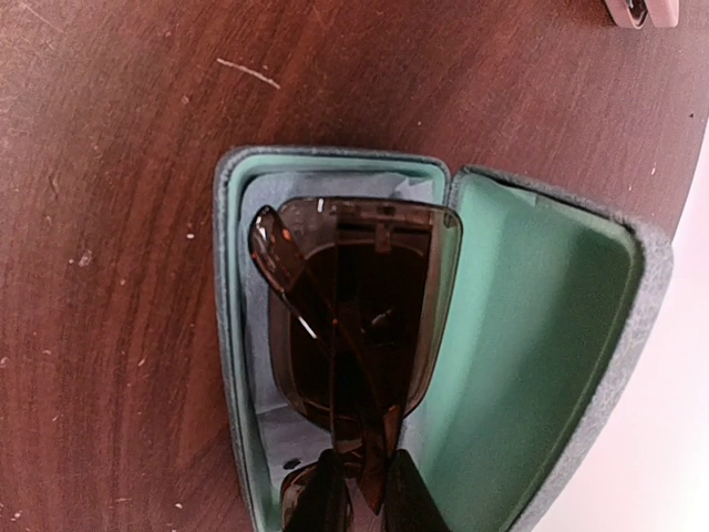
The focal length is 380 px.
In the actual world, the point at (296, 334) is how far from the point at (289, 479)?
0.086 m.
Which has the lower depth value, the point at (289, 479) or the point at (296, 334)?
The point at (296, 334).
what depth is the point at (86, 75) at
0.065 m.
How far is the point at (58, 126) from me, looking through this camera?
0.065 m.
Determine whether the point at (192, 334) or the point at (588, 467) is closer to the camera.
The point at (192, 334).
Depth reading at the point at (283, 472)?
0.136 m.
